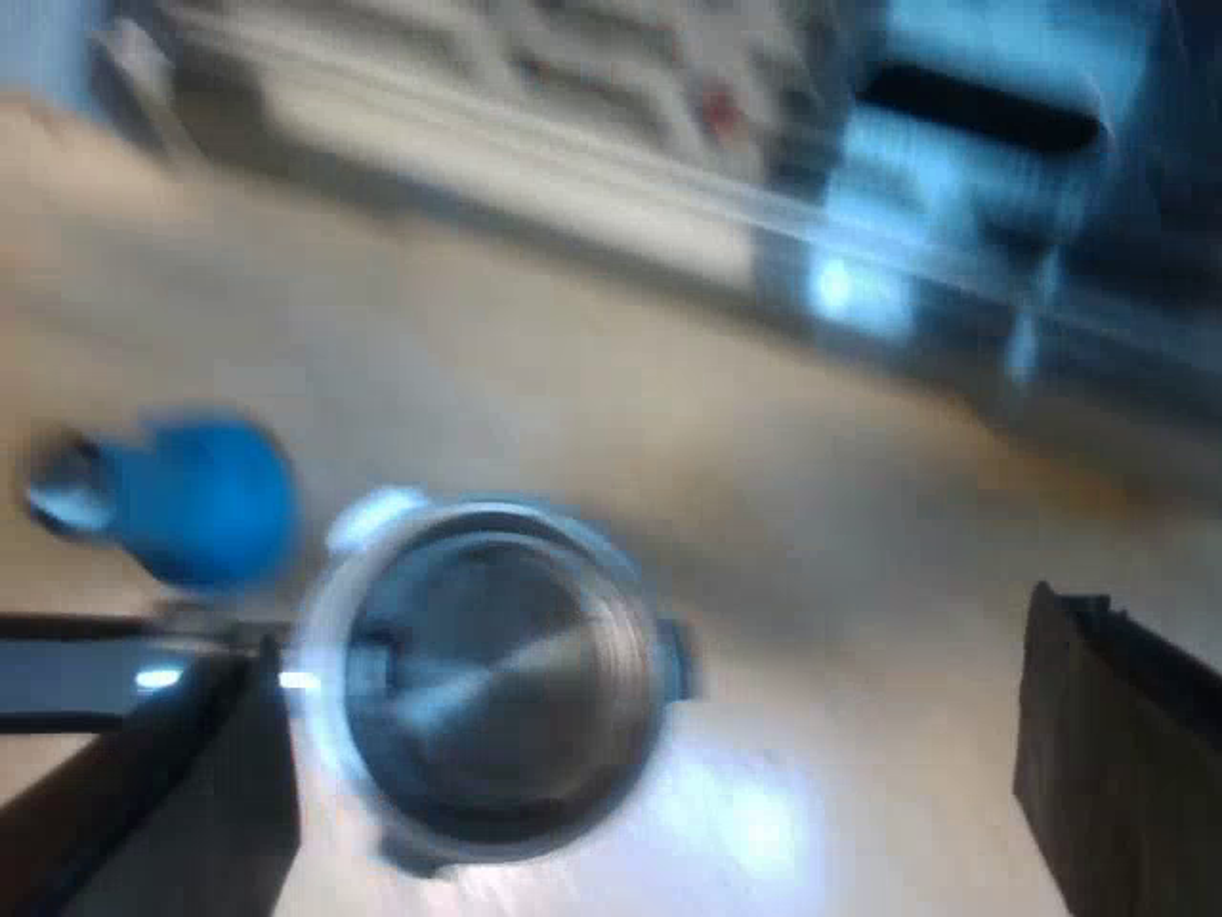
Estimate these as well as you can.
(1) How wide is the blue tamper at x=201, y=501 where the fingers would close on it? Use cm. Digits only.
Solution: 4.6
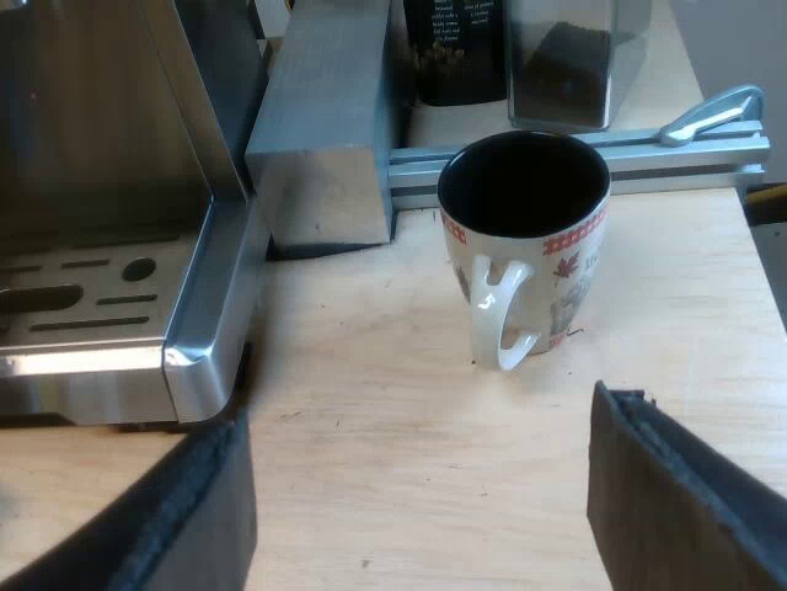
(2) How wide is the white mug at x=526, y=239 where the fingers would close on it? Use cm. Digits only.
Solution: 7.3
